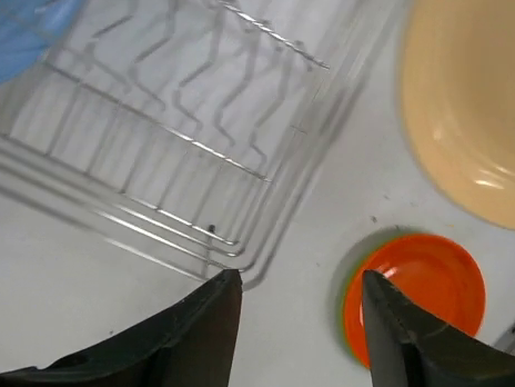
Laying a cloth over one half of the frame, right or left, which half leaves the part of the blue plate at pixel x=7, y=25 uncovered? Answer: right
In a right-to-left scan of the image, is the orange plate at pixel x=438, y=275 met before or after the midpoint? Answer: before
